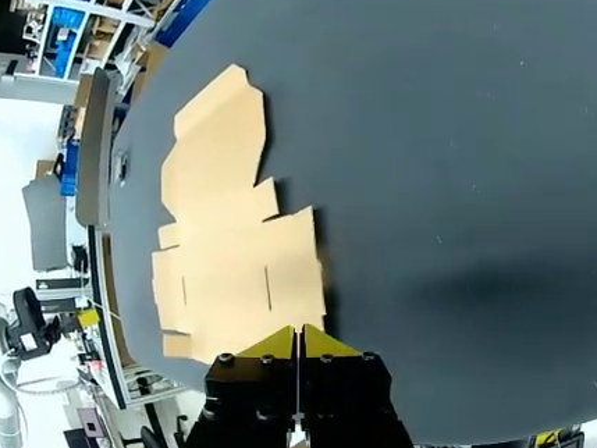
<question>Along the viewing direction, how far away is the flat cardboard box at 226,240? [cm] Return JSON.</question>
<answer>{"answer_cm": 35.0}</answer>
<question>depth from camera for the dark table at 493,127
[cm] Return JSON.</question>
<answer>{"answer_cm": 16.2}</answer>
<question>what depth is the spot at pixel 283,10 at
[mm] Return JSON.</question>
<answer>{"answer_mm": 303}</answer>
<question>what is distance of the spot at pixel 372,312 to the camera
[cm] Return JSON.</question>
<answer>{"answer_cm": 22.2}</answer>
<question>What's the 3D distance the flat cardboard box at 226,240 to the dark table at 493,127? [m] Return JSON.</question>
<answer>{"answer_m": 0.303}</answer>
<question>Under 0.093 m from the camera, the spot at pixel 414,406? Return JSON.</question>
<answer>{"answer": false}</answer>
